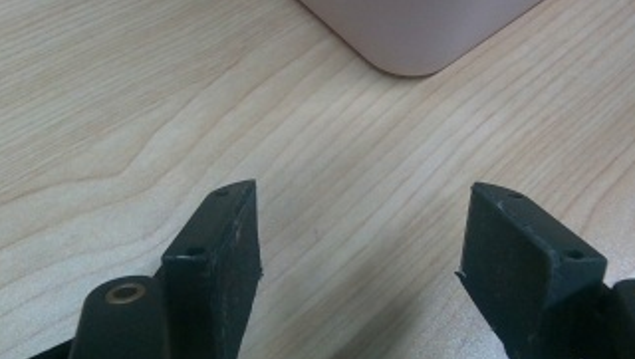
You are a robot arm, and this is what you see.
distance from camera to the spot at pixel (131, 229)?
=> 0.131 m
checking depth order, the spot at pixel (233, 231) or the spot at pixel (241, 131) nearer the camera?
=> the spot at pixel (233, 231)
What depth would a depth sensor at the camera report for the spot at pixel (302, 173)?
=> 0.141 m
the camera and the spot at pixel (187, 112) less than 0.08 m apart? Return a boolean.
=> false
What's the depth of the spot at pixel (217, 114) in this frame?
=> 0.151 m
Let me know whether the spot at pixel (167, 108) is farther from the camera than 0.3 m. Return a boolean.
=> false
